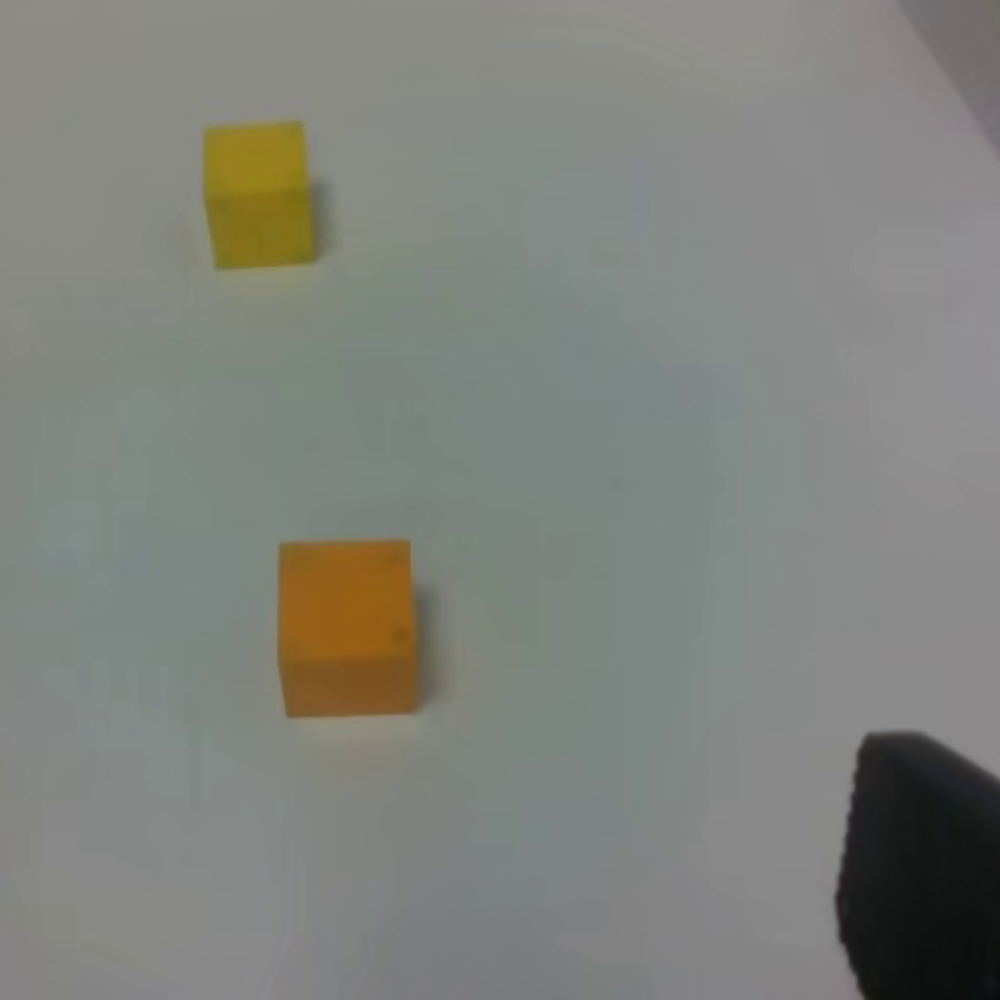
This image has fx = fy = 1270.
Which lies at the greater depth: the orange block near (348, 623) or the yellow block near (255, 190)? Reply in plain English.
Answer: the yellow block
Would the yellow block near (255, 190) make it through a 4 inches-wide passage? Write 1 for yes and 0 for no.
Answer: 1
